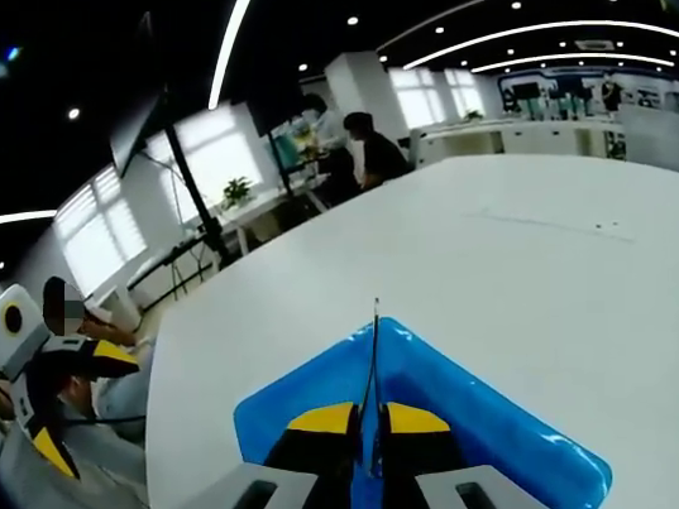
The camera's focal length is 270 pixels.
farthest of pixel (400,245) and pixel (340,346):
pixel (400,245)
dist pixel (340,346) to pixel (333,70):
450 cm
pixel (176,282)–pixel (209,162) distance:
194 cm
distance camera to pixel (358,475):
12 cm
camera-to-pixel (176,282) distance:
371 cm
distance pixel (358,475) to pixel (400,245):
32 cm
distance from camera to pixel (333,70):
351 cm
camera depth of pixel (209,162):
367 cm
